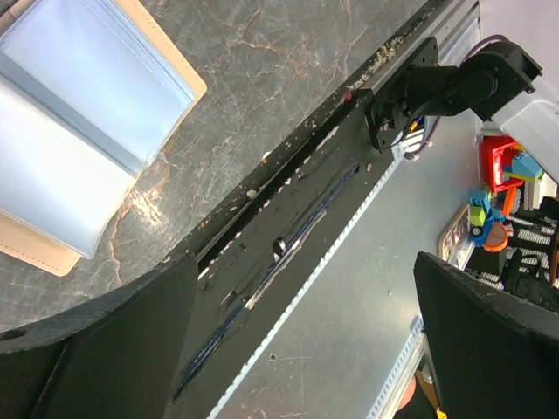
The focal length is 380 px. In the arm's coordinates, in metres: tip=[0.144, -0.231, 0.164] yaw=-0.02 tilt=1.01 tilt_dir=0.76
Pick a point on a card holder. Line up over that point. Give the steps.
Card holder: at (14, 159)
Spot straight below the gripper: (126, 202)
Gap right in the image ≈ -0.060 m
Gap up in the image ≈ 0.035 m
Image right, in the arm's axes = (cos(yaw), sin(yaw)) = (cos(-0.02), sin(-0.02)) = (1.000, -0.020)
Image up, in the arm's axes = (-sin(yaw), cos(yaw)) = (0.020, 1.000)
Move = gap right · image right + gap up · image up = -0.060 · (1.000, -0.020) + 0.035 · (0.020, 1.000) = (-0.059, 0.036) m
Goal = tip + move = (0.144, -0.231) + (-0.059, 0.036) = (0.085, -0.195) m
Distance to move = √((-0.059)² + 0.036²) = 0.069 m
Lined up before moving (within 0.02 m)? 0.069 ≥ 0.02, so no
